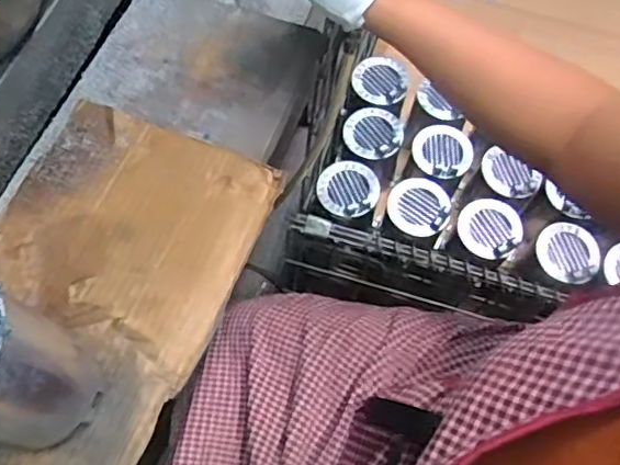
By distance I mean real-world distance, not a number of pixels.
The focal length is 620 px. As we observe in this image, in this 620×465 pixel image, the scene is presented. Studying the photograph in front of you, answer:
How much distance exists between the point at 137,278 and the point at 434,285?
1.766 ft

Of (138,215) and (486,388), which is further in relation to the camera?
(138,215)

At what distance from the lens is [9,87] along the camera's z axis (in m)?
0.540

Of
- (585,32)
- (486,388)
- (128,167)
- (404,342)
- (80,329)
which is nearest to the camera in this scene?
(486,388)

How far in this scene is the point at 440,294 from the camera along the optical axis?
3.063ft

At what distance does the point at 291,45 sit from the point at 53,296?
324 mm

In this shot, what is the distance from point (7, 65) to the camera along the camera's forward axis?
533mm

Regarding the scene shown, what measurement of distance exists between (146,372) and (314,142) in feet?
1.186

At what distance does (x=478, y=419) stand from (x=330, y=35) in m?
0.334

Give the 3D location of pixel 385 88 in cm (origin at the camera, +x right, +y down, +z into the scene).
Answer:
(11.1, -21.2, 90.9)

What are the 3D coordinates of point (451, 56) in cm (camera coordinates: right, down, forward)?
(11.2, -13.9, 49.0)

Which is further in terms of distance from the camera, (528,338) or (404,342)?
(404,342)

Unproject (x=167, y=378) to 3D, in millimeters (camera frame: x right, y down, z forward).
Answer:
(-109, 112, 474)

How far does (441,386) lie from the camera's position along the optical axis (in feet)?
1.773

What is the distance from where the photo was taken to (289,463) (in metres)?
0.591

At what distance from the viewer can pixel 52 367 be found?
0.411 meters

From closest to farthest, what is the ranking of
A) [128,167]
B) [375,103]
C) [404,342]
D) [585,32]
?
[128,167], [404,342], [375,103], [585,32]

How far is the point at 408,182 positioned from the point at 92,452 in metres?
0.558

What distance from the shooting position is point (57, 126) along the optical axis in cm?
57.6

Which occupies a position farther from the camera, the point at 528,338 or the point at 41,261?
the point at 41,261

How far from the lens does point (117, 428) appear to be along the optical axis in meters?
0.457

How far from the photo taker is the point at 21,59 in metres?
0.543

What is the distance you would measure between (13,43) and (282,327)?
37.3cm
